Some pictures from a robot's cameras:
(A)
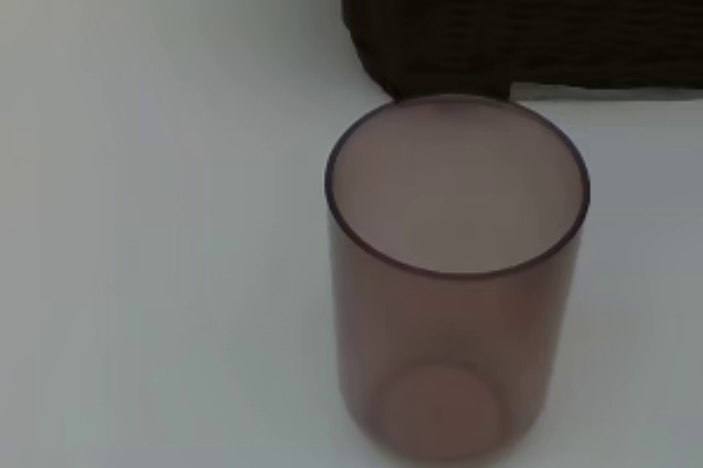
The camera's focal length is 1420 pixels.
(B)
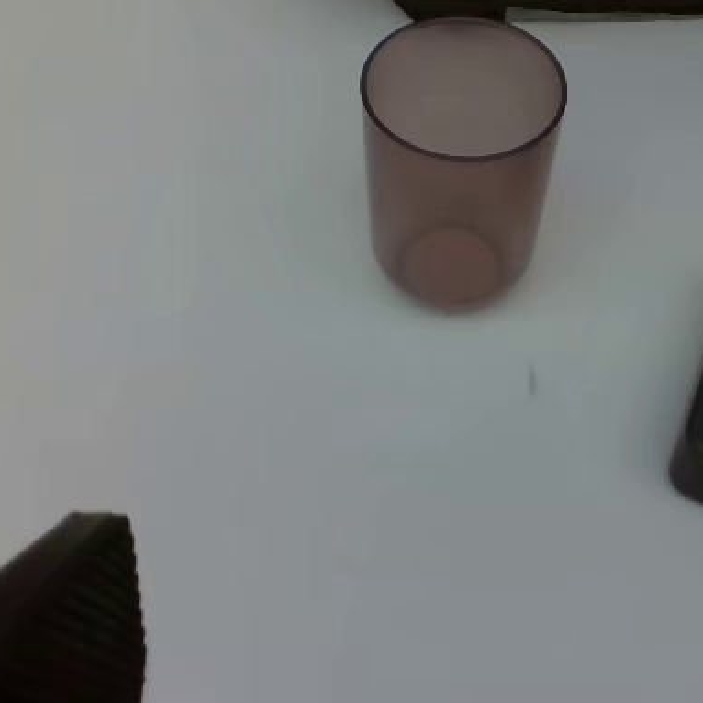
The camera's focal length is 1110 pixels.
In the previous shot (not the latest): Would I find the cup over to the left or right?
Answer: Right.
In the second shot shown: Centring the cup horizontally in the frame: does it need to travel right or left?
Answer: Left.
